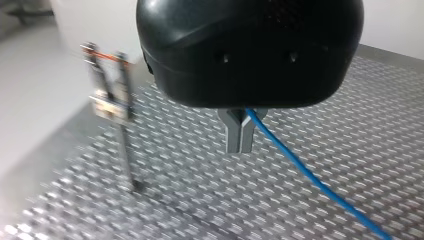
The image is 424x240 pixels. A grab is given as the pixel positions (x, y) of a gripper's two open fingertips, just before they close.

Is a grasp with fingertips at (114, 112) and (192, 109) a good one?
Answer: No

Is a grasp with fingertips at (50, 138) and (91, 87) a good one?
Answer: No

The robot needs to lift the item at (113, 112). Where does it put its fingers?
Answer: [[71, 83], [147, 82]]

